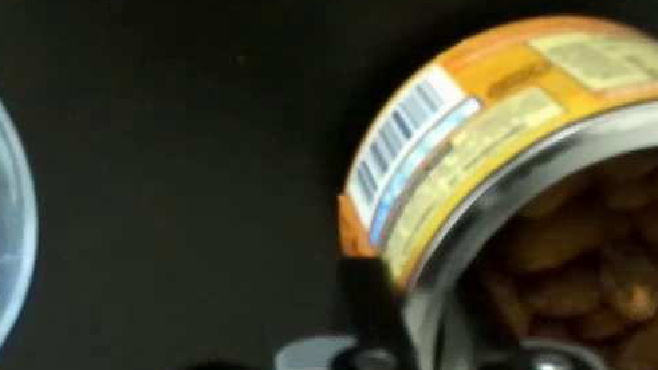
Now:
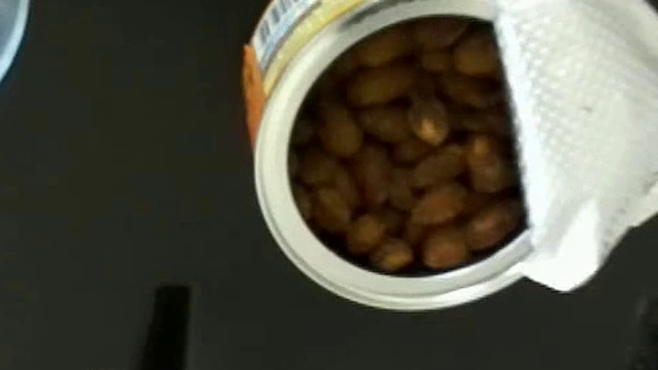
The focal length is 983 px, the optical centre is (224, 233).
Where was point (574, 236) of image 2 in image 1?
out of view
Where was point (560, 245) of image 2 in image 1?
out of view
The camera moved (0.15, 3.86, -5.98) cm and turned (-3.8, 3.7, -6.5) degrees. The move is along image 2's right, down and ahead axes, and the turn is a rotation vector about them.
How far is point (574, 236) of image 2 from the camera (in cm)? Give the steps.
Same point in image 1: out of view, so can't triangulate
Estimated depth ≈ 23.3 cm
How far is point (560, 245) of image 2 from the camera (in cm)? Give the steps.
Same point in image 1: out of view, so can't triangulate
Estimated depth ≈ 23.4 cm
